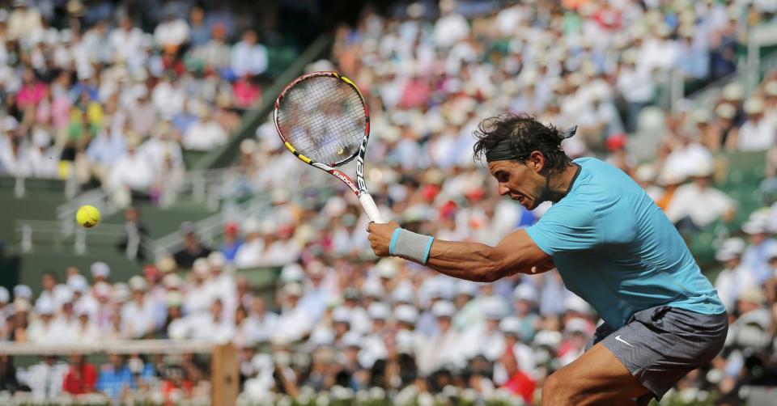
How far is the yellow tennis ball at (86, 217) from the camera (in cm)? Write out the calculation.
Opposite edges: (75, 216), (101, 216)
Real size ~ 17.8 cm
Size in pixels = 101 - 75 = 26 px
Focal length ~ 1200 px
Distance = focal length * real size / size in pixels = 1200 * 17.8 / 26 = 821.5 cm
